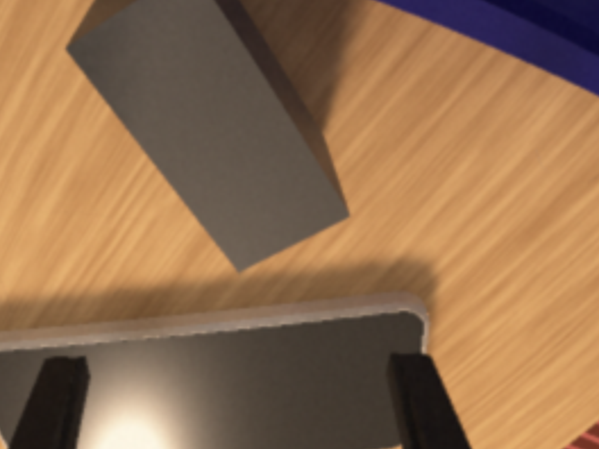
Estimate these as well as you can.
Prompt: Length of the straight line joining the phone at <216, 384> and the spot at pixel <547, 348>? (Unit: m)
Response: Around 0.114 m.

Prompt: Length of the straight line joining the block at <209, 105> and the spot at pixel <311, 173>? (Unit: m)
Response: Around 0.024 m.

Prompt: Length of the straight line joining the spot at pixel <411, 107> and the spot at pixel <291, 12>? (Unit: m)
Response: Around 0.039 m.

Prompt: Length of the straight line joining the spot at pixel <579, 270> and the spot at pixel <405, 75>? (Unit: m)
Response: Around 0.092 m.

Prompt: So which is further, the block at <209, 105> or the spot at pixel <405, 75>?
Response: The spot at pixel <405, 75>.

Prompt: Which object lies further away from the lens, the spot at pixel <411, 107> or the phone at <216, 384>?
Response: The phone at <216, 384>.

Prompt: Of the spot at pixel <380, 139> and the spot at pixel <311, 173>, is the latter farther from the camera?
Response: No.

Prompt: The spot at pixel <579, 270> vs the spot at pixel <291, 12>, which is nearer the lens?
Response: The spot at pixel <291, 12>.

